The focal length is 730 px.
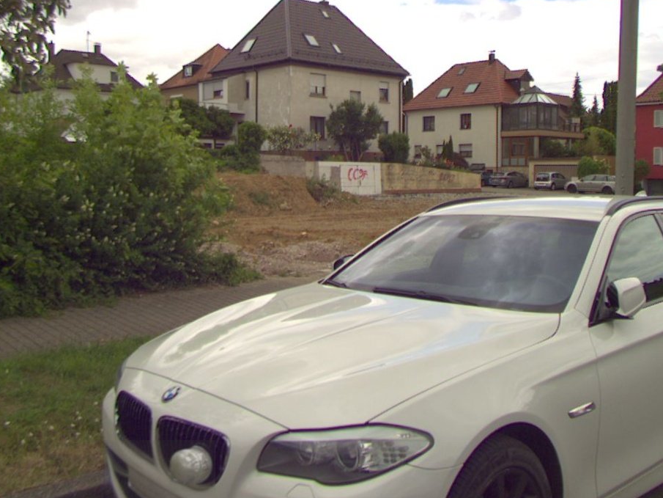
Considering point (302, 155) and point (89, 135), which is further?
point (302, 155)

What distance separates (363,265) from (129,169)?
4531 millimetres

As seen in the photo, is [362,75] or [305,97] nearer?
[305,97]

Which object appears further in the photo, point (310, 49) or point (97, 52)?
point (97, 52)

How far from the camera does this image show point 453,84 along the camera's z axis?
7381 cm

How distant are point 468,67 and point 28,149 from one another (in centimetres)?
7077

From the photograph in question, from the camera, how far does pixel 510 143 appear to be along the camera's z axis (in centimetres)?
6977

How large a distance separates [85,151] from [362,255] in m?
4.93

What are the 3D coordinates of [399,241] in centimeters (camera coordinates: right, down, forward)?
(41, -5, 447)

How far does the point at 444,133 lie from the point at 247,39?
28.8 m

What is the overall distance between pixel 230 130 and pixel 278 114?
3.53m

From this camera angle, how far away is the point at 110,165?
8020 mm

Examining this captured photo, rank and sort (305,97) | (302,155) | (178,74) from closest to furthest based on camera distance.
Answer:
(302,155) → (305,97) → (178,74)

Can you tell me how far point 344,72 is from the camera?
49556mm

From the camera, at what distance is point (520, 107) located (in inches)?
2654

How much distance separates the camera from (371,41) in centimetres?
5332

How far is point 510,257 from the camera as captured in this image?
184 inches

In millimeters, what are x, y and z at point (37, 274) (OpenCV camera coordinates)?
(-3005, 252, 7330)

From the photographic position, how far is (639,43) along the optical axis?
38.3 feet

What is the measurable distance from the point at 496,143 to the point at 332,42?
2547 centimetres

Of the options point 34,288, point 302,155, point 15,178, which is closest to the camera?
point 34,288

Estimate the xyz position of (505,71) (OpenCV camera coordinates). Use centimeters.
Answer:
(1721, -1687, 7174)

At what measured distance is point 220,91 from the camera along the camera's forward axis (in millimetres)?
49737
